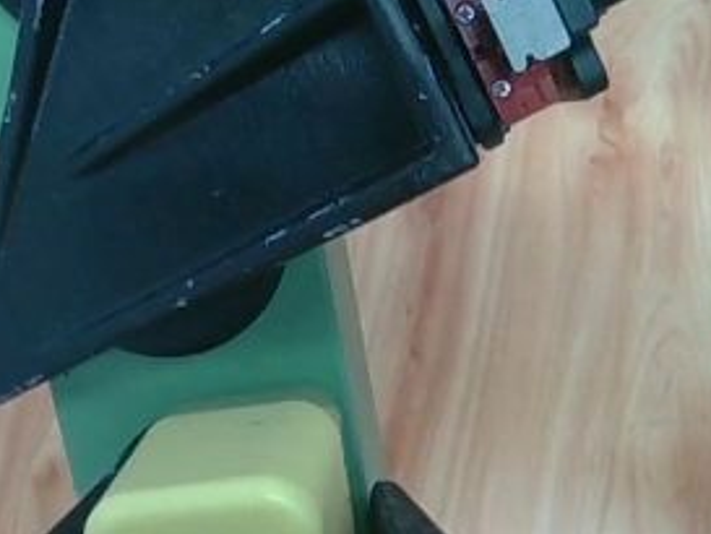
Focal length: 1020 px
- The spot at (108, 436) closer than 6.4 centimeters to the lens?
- no
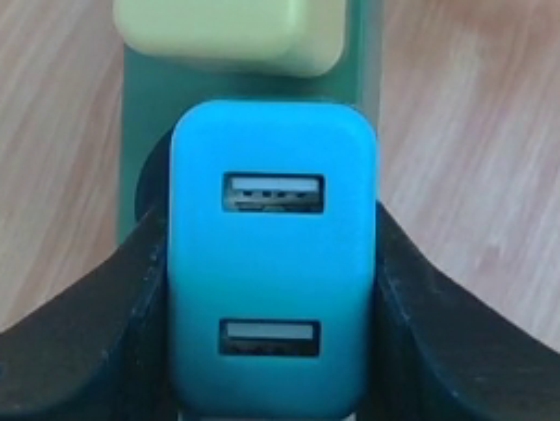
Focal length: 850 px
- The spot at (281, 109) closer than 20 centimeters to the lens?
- yes
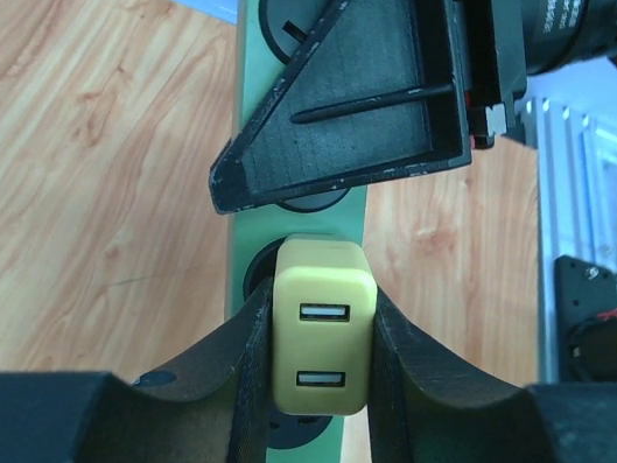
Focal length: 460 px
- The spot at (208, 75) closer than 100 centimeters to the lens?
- yes
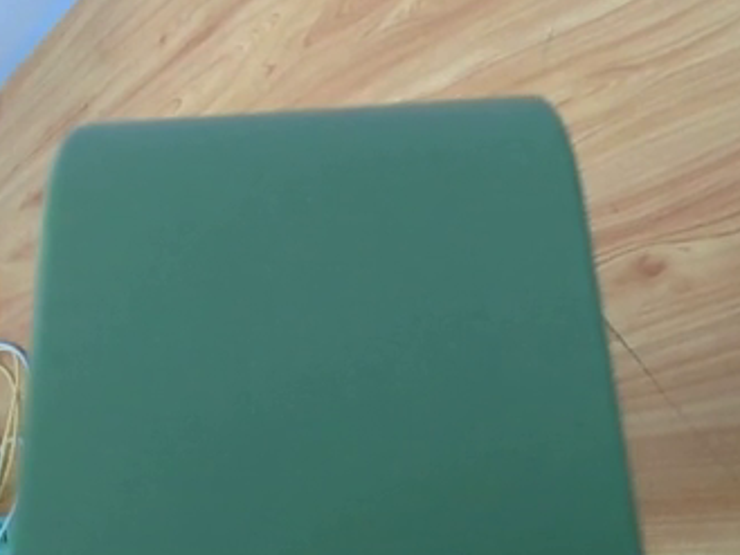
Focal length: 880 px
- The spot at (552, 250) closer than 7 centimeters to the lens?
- yes
